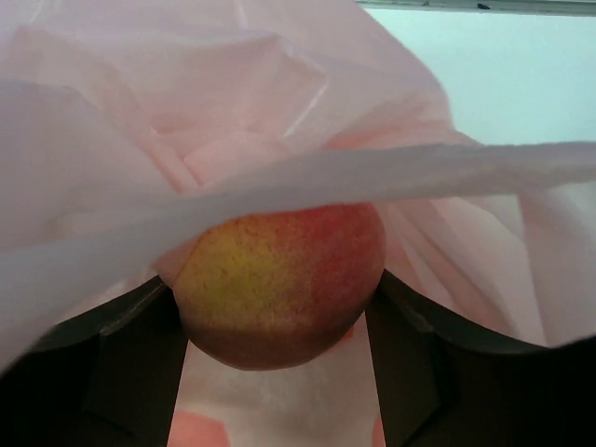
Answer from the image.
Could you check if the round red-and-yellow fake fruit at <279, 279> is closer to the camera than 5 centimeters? Nope
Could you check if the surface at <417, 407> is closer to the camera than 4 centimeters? Nope
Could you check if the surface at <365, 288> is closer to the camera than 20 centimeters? Yep
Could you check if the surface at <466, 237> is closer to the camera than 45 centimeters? Yep
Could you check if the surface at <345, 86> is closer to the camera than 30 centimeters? Yep
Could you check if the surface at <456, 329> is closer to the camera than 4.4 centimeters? Nope
